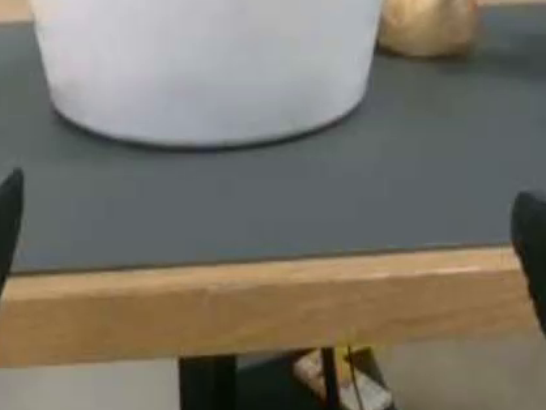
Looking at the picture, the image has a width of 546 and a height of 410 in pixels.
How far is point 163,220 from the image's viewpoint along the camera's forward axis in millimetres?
268

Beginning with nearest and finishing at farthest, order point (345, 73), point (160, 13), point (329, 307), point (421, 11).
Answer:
1. point (329, 307)
2. point (160, 13)
3. point (345, 73)
4. point (421, 11)

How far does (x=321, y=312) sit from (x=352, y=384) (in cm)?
114.0

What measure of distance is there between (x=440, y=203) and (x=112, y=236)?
0.471 ft

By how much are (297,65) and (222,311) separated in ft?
0.385

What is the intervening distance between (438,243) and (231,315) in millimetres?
85

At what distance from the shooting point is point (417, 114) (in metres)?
0.376

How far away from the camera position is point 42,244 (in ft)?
0.817

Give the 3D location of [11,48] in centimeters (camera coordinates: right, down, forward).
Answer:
(-21.0, -9.5, 49.1)

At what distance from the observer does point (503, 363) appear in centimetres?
157.5

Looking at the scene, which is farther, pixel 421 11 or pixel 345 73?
pixel 421 11

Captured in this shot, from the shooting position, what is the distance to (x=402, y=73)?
17.42 inches

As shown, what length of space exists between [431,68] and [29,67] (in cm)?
28.8

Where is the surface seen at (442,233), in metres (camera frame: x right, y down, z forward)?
(0.069, 0.008, 0.267)

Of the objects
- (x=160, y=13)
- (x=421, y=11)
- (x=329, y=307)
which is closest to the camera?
(x=329, y=307)

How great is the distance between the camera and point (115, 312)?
9.31 inches

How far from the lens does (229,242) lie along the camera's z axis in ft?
0.842

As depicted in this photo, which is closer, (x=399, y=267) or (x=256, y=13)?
(x=399, y=267)

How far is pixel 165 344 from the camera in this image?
0.244m

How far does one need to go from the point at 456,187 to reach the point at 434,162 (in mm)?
24

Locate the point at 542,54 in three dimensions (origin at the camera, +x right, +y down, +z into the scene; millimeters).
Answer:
(201, -85, 492)

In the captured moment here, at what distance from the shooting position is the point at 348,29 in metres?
0.332
